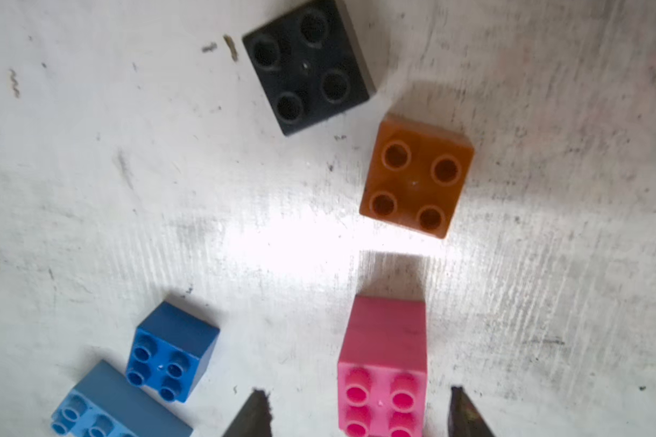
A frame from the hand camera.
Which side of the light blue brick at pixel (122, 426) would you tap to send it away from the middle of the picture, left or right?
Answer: Right
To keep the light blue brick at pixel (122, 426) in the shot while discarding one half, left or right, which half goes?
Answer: Right
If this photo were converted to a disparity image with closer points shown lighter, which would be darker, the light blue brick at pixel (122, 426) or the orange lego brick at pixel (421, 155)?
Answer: The light blue brick
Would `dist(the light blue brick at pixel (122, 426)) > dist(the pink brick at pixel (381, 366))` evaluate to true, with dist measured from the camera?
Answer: Yes
